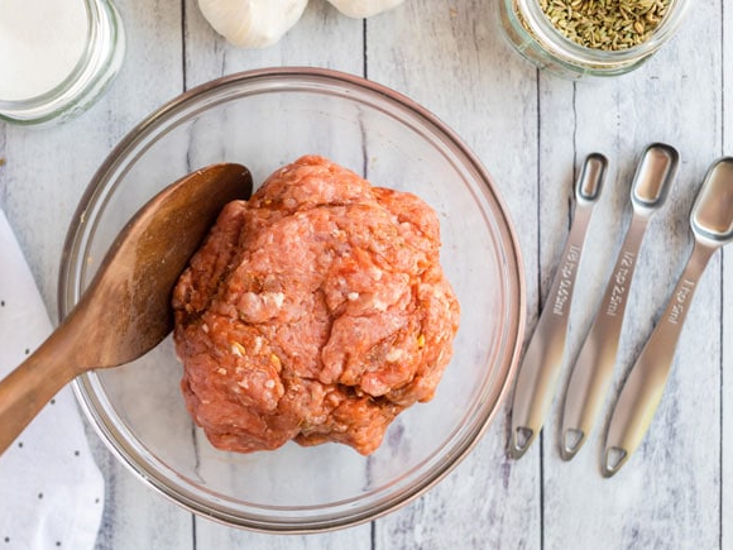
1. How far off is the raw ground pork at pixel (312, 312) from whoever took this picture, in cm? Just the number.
47.1
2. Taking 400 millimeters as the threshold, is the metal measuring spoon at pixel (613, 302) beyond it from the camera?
Yes.
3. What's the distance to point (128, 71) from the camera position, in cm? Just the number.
56.0
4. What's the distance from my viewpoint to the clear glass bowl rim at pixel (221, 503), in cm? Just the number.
52.9
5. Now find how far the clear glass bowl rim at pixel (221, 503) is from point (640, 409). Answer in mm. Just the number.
192
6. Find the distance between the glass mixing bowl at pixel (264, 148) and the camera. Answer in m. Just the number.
0.535
